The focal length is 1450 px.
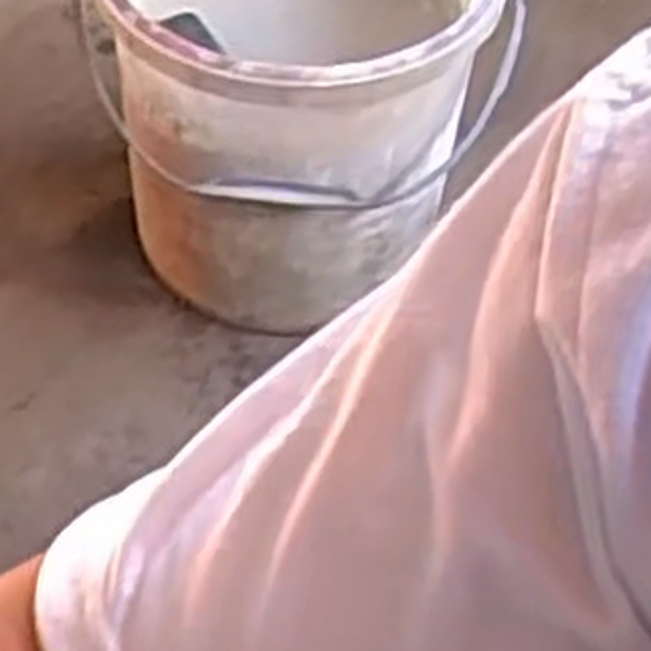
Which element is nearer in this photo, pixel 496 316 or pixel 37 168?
pixel 496 316

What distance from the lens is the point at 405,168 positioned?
102.8cm

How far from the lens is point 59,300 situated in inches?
46.24

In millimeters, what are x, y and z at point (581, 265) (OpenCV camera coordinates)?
(47, -11, 271)

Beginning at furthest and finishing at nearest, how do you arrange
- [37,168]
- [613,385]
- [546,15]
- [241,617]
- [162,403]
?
[546,15]
[37,168]
[162,403]
[241,617]
[613,385]

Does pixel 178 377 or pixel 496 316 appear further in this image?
pixel 178 377

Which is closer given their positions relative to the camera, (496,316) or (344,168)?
(496,316)

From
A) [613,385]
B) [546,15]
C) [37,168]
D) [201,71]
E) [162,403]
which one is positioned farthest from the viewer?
[546,15]

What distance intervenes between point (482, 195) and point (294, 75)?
2.064 feet

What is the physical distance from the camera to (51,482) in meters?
1.066

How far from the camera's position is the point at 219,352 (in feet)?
3.834

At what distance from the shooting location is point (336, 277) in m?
1.134

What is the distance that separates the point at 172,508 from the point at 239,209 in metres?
0.711

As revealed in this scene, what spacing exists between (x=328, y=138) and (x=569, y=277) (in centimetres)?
73.8

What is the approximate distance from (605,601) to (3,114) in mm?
1120

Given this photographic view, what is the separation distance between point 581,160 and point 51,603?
169 mm

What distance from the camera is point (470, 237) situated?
31.8 centimetres

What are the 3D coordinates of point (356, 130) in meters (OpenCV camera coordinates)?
(0.022, -0.134, 0.998)

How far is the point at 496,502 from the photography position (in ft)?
0.964

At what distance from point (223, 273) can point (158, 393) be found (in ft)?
0.348

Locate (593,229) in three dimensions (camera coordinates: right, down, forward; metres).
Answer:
(0.049, -0.018, 0.271)

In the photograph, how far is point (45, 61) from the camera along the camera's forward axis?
1.368 metres

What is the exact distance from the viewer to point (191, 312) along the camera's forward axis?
117.9 cm
